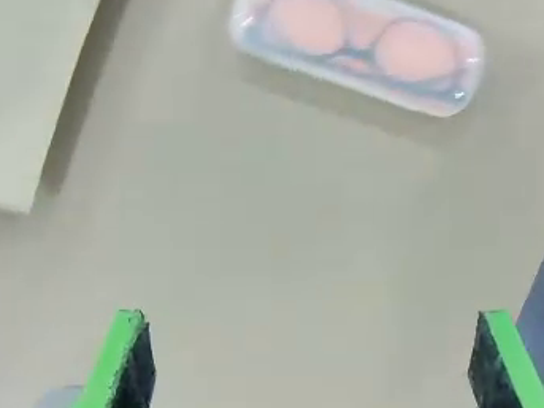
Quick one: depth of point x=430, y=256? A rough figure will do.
378 millimetres

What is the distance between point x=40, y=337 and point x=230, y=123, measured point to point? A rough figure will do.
225 millimetres

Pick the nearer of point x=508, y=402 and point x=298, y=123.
point x=508, y=402

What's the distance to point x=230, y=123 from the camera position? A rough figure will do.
380 millimetres

